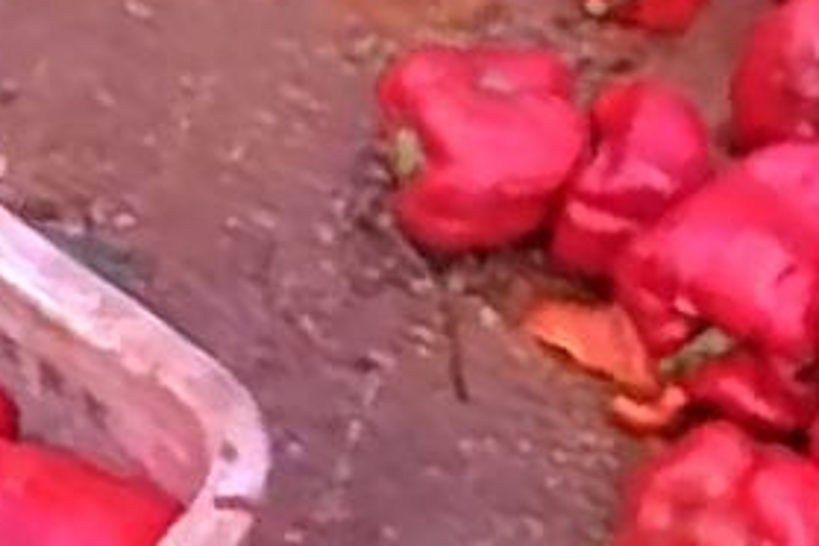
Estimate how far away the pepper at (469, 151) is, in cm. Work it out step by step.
Edges: (379, 126), (589, 126)
Real span ≈ 8.9 cm
Span in the image = 589 − 379 = 210 px
Focal length ≈ 2130 px
Depth = focal length × real span / span in the image = 2130 × 8.9 / 210 = 90.3 cm
